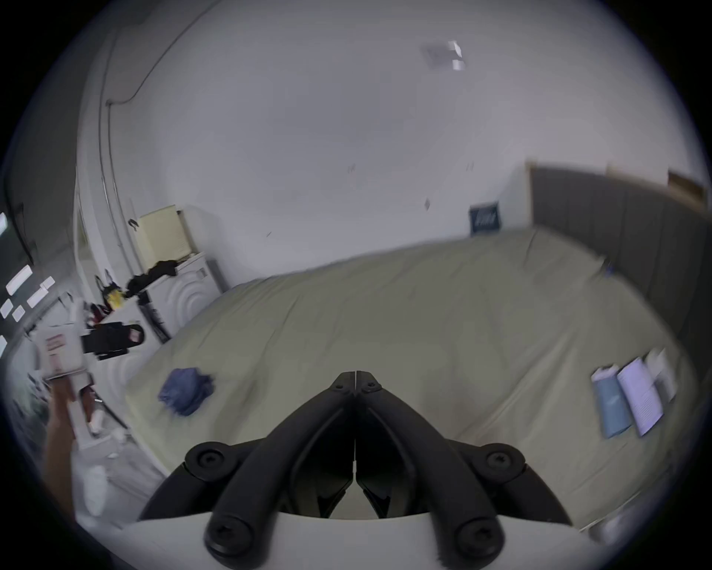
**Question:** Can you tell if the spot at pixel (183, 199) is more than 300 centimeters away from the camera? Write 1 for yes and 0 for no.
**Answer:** 0

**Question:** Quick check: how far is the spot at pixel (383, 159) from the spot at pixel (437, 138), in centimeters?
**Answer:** 30.0

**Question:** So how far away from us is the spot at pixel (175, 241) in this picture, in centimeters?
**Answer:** 125.5

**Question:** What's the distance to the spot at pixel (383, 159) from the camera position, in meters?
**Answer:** 0.957

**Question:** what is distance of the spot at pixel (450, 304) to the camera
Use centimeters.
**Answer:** 54.0

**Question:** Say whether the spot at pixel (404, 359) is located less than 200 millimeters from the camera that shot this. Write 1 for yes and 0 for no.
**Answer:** 0

